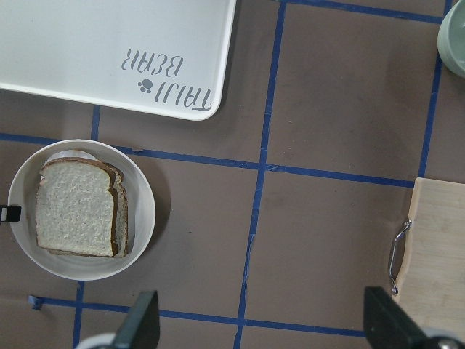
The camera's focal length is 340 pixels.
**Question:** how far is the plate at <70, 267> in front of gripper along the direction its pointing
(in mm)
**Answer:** 317 mm

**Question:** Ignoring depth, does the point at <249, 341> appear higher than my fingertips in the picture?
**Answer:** no

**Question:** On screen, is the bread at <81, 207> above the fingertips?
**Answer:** yes

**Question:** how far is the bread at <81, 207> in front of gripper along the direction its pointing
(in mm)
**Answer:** 290 mm

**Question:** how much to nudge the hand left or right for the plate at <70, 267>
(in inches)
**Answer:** left 9.8 in

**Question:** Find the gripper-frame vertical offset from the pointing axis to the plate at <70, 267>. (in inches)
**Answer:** down 4.4 in

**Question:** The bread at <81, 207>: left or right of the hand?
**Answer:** left

